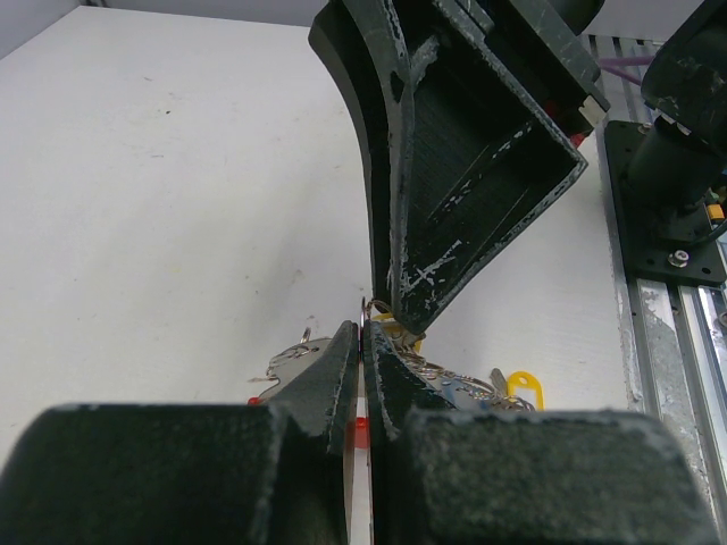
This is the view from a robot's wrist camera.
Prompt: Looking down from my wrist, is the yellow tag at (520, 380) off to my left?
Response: No

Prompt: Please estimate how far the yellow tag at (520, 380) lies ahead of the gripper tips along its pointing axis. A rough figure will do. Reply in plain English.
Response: It's 51 millimetres.

